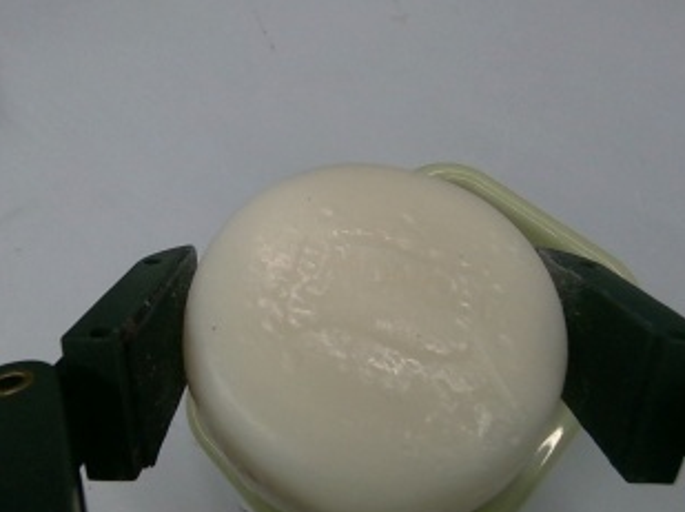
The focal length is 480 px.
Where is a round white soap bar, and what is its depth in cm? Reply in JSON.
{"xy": [373, 344], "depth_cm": 7.4}
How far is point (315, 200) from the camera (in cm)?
8.7
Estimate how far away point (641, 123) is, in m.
0.212
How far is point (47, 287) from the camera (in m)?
0.186
